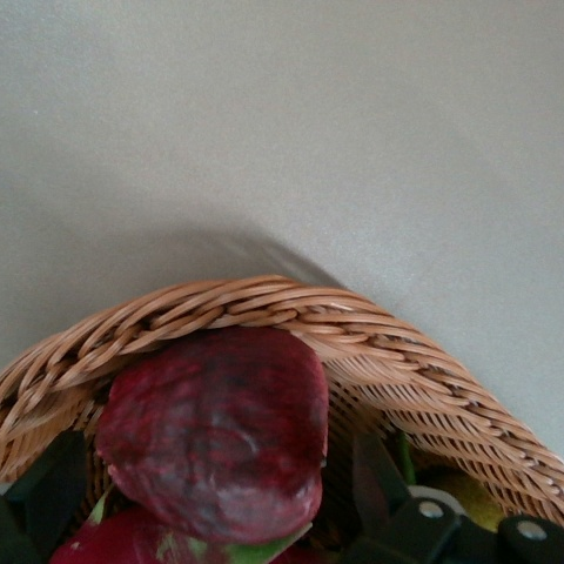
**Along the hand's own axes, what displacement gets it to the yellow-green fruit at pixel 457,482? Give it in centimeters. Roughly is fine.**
To get to the yellow-green fruit at pixel 457,482: 12 cm to the right, 4 cm down and 6 cm forward.

